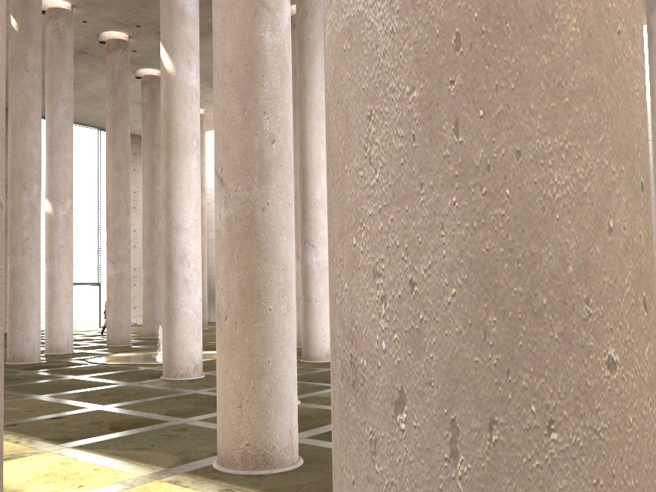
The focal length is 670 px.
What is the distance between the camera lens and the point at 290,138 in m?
6.62

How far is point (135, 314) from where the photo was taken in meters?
35.8

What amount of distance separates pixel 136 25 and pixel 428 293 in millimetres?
22615

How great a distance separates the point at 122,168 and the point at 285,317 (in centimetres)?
1730

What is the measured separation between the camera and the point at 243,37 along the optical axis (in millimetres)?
6422

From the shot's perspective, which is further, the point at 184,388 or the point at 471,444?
the point at 184,388

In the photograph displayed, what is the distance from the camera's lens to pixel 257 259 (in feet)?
20.6

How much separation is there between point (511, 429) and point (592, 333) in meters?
0.25

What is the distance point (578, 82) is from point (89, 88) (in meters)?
29.6

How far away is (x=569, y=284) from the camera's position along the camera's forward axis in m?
1.36

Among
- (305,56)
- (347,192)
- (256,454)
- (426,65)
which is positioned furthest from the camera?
(305,56)

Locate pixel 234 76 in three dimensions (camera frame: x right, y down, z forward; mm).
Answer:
(-902, -1631, 6415)

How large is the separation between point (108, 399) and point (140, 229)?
1062 inches

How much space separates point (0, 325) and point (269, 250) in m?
4.10

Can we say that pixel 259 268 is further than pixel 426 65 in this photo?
Yes

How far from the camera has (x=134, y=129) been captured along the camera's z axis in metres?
35.5

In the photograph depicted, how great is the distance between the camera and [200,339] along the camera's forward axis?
13.3 m

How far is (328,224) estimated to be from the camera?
1.73 m

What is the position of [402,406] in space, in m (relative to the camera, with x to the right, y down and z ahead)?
(0.16, 0.34, 1.42)

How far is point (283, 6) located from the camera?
663cm

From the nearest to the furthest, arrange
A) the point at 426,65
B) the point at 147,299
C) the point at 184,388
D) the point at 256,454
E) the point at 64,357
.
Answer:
the point at 426,65
the point at 256,454
the point at 184,388
the point at 64,357
the point at 147,299

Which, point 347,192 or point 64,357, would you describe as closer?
point 347,192

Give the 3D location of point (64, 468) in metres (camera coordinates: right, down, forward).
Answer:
(-2.57, 2.17, 6.39)
